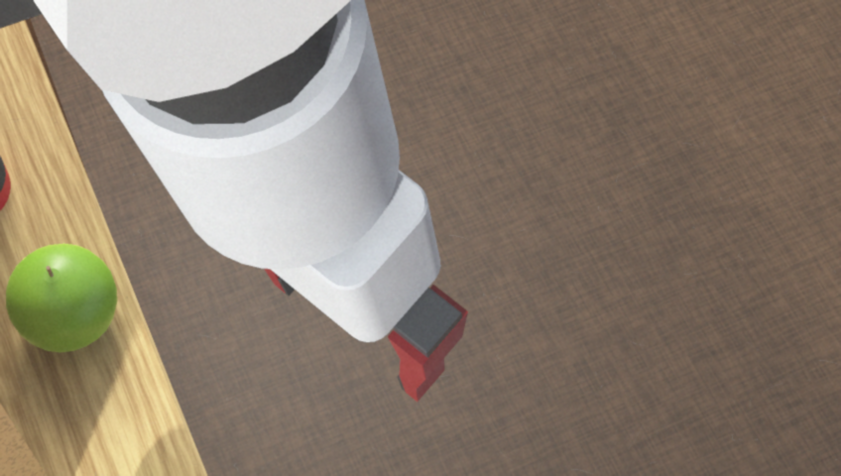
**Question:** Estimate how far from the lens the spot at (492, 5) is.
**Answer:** approx. 2.03 metres

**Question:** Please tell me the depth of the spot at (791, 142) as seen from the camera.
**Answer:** approx. 1.93 metres

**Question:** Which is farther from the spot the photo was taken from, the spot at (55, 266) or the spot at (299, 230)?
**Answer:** the spot at (55, 266)

